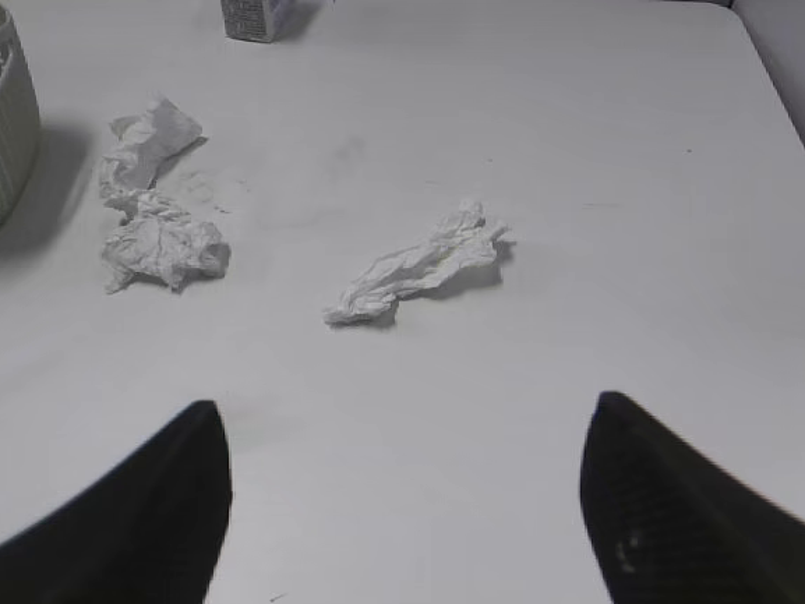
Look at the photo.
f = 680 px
[request] Estimate the sideways and vertical offset of the basket located at (3, 110) from the gripper's line of sight.
A: right: 9in and up: 0in
B: left: 9in and up: 0in
[reply] B
[request] find the forward offset of the basket located at (3, 110) from the fingertips along the gripper's pointing direction
A: 13in
B: 4in
C: 7in
[reply] A
